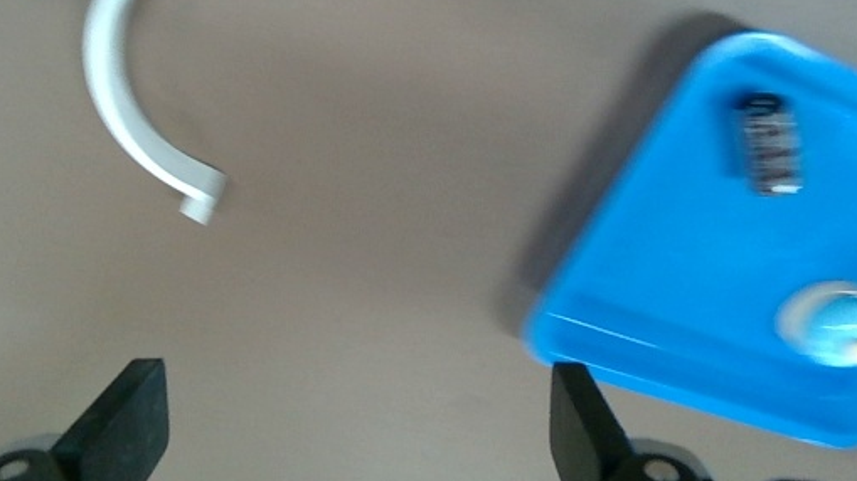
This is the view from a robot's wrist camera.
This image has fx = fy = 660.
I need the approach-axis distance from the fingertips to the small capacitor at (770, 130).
Around 0.233 meters.
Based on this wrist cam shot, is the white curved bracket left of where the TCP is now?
Yes.
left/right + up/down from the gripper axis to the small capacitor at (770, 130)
Right 0.234 meters, up 0.054 meters.
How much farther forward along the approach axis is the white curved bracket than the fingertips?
Around 0.229 meters.
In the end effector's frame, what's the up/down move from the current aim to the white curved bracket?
Up 0.029 meters.
